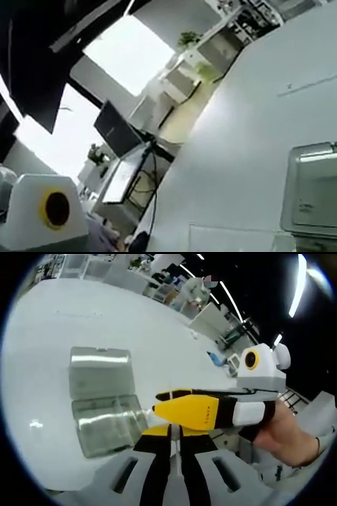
Taking depth into account, pixel (x=249, y=196) and pixel (x=165, y=83) are 4.26m apart.
The estimated depth of pixel (x=187, y=178) from the camera is 0.71m.
The actual distance between pixel (x=187, y=178) and pixel (x=211, y=86) is close to 3.37m.
The distance from the camera to pixel (x=211, y=86) is 3.91m.
Seen from the camera, pixel (x=141, y=46) lies at a depth of 4.74m.
